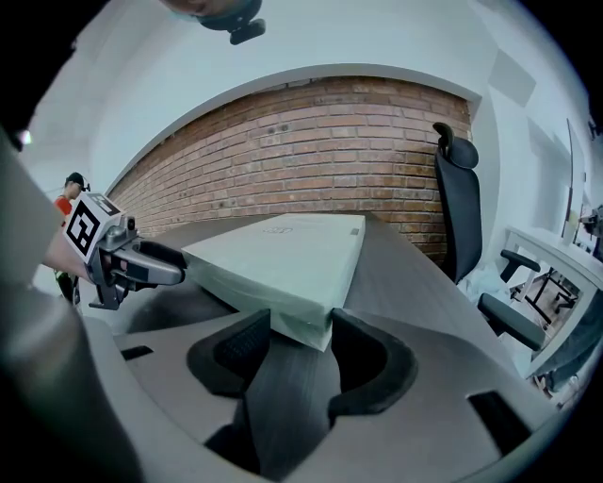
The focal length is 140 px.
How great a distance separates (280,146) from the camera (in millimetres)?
648

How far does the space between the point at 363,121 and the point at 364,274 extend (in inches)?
28.08

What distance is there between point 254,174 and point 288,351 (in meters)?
0.796

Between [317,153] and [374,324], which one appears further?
[317,153]

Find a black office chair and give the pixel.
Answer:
(457, 208)

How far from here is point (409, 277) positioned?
0.195 meters

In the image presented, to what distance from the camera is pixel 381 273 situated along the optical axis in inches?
8.60

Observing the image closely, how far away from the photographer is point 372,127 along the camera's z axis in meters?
0.528

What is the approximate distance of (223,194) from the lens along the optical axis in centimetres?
80.6

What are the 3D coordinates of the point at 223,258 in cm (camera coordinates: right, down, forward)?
(-8.9, 2.3, 15.8)

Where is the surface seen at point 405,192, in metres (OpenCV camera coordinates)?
(0.544, -0.231, 0.601)

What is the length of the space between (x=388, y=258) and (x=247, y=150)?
2.682 ft

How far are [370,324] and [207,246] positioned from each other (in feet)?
0.746

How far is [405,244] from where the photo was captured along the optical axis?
0.304 m

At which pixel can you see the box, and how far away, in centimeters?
(282, 249), 16.9 centimeters

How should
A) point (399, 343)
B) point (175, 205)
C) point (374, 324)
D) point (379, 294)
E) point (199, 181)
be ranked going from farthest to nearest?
point (175, 205), point (199, 181), point (379, 294), point (374, 324), point (399, 343)

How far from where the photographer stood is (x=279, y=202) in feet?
2.478

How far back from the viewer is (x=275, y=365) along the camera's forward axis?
0.350 feet
